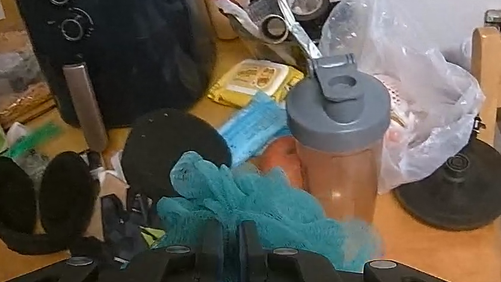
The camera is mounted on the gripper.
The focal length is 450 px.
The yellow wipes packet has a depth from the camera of 645 mm.
